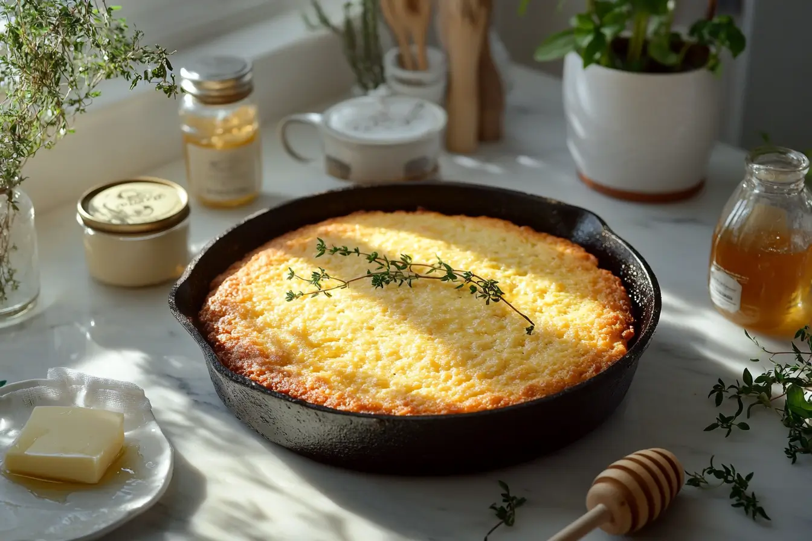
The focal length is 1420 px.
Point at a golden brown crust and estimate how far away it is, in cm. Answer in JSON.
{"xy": [443, 366], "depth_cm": 79.4}
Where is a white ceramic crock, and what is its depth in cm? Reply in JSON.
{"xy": [375, 139], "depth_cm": 99.9}
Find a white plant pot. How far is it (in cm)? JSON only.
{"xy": [640, 129], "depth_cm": 99.5}
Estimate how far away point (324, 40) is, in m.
1.160
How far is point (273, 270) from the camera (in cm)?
87.8
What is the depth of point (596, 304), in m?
0.842
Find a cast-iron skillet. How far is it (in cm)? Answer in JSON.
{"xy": [449, 429], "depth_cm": 74.0}
